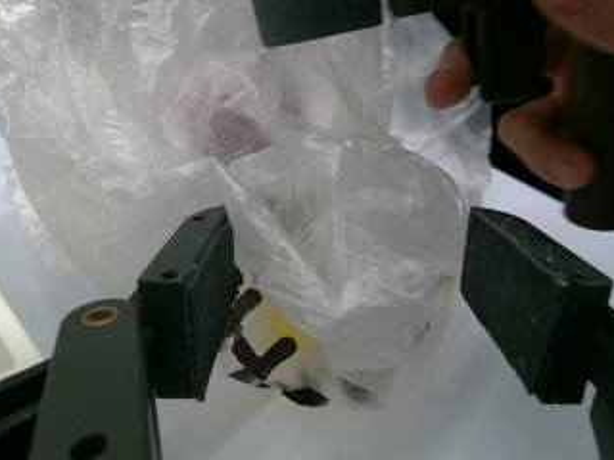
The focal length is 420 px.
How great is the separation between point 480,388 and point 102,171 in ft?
0.639

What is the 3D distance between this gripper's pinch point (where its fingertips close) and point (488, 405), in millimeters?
140

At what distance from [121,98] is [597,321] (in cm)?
13.6

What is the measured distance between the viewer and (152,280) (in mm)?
69

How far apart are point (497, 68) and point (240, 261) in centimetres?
9.2

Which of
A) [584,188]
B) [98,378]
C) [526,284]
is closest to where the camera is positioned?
[98,378]

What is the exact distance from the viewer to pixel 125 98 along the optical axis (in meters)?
0.131

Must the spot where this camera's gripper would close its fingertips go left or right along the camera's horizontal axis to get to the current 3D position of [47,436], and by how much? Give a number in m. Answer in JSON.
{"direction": "left", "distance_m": 0.039}

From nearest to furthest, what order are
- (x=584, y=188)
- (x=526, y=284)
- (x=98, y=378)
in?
1. (x=98, y=378)
2. (x=526, y=284)
3. (x=584, y=188)

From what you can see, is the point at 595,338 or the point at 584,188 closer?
the point at 595,338

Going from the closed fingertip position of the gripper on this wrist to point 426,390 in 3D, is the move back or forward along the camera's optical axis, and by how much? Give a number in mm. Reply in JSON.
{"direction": "forward", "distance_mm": 88}

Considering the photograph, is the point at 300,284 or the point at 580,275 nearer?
the point at 580,275

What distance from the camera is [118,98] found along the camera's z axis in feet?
0.429

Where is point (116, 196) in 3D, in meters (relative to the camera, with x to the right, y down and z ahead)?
(-0.056, -0.010, 0.123)

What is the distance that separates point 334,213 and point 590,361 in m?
0.058

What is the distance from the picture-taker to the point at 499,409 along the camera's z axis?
200 mm

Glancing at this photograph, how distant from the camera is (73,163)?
0.409 feet

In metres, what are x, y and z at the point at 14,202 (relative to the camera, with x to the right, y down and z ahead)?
(-0.173, -0.016, 0.245)

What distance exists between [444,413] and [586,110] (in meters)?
0.141

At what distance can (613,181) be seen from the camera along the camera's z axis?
0.446ft

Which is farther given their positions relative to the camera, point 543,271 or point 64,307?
point 64,307

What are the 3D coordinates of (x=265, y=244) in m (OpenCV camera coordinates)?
(-0.010, 0.003, 0.096)

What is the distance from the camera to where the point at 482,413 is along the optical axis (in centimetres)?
19.6

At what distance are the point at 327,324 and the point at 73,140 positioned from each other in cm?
9.4

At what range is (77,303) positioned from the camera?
204mm

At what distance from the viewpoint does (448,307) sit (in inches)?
9.53

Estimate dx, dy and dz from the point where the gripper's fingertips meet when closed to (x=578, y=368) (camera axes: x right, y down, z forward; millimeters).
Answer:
(37, 17, -42)
